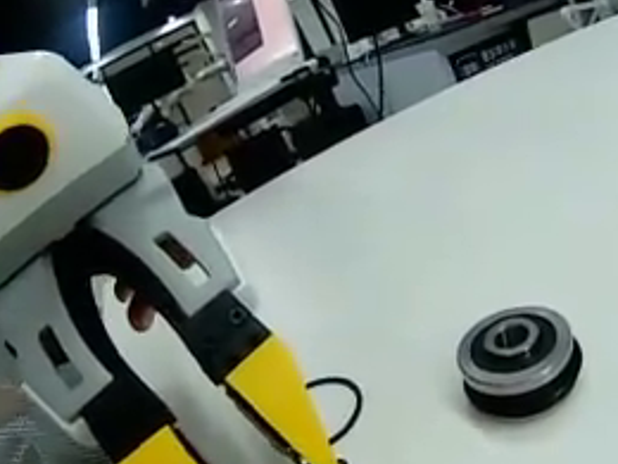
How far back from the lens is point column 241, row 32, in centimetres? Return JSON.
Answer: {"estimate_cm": 91.6}
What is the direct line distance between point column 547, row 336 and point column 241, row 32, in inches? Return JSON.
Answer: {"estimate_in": 35.3}
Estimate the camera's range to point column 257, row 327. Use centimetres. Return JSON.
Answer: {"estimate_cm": 14.8}
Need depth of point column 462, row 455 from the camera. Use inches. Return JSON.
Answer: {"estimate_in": 5.8}
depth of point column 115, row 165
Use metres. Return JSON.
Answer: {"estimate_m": 0.166}
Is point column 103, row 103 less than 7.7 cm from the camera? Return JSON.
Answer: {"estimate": false}
